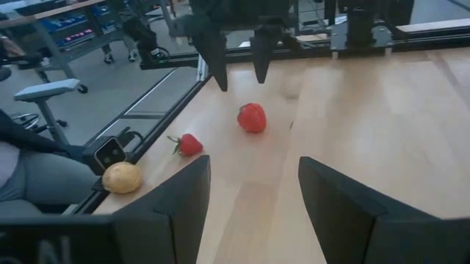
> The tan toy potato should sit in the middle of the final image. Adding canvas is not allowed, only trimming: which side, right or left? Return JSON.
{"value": "right"}
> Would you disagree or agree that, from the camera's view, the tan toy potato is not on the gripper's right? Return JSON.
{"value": "agree"}
